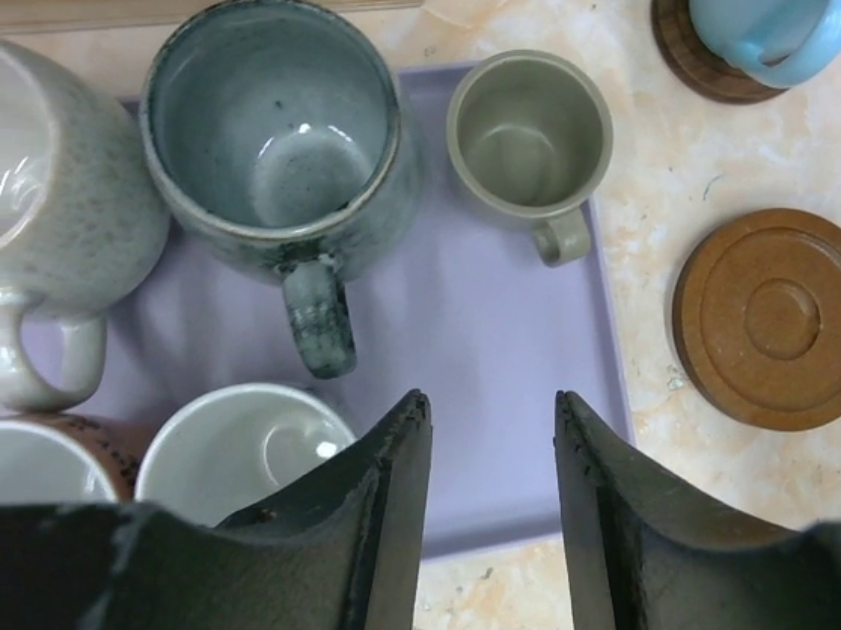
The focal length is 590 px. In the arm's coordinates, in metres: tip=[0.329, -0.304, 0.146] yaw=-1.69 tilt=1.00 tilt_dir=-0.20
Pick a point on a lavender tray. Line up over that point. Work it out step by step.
Lavender tray: pixel (460, 318)
Spot straight below the gripper: (460, 406)
Error right in the image ~ 0.000 m
Error up in the image ~ 0.041 m
Image right, in the arm's axes = (cos(yaw), sin(yaw)) = (cos(-1.69), sin(-1.69)) = (-0.119, -0.993)
Image up, in the arm's axes = (-sin(yaw), cos(yaw)) = (0.993, -0.119)
Move = error right * image right + error up * image up = 0.000 * (-0.119, -0.993) + 0.041 * (0.993, -0.119) = (0.041, -0.005) m
Goal = tip + move = (0.329, -0.304) + (0.041, -0.005) = (0.370, -0.309) m
Length of the move = sqrt(0.041**2 + (-0.005)**2) = 0.041 m
Lined up to begin with (within 0.02 m)? 0.041 >= 0.02, so no
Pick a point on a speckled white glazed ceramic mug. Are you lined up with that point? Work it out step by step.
Speckled white glazed ceramic mug: pixel (85, 220)
Spot straight below the gripper: (460, 406)
Error right in the image ~ -0.128 m
Error up in the image ~ 0.059 m
Image right, in the arm's axes = (cos(yaw), sin(yaw)) = (cos(-1.69), sin(-1.69)) = (-0.119, -0.993)
Image up, in the arm's axes = (-sin(yaw), cos(yaw)) = (0.993, -0.119)
Move = error right * image right + error up * image up = -0.128 * (-0.119, -0.993) + 0.059 * (0.993, -0.119) = (0.074, 0.120) m
Goal = tip + move = (0.329, -0.304) + (0.074, 0.120) = (0.403, -0.184) m
Length of the move = sqrt(0.074**2 + 0.120**2) = 0.141 m
Lined up (within 0.02 m)? 0.141 >= 0.02, so no
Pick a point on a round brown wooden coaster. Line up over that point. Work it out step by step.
Round brown wooden coaster: pixel (778, 299)
Spot straight below the gripper: (460, 406)
Error right in the image ~ 0.157 m
Error up in the image ~ 0.053 m
Image right, in the arm's axes = (cos(yaw), sin(yaw)) = (cos(-1.69), sin(-1.69)) = (-0.119, -0.993)
Image up, in the arm's axes = (-sin(yaw), cos(yaw)) = (0.993, -0.119)
Move = error right * image right + error up * image up = 0.157 * (-0.119, -0.993) + 0.053 * (0.993, -0.119) = (0.034, -0.162) m
Goal = tip + move = (0.329, -0.304) + (0.034, -0.162) = (0.363, -0.466) m
Length of the move = sqrt(0.034**2 + (-0.162)**2) = 0.166 m
Lined up to begin with (within 0.02 m)? 0.166 >= 0.02, so no
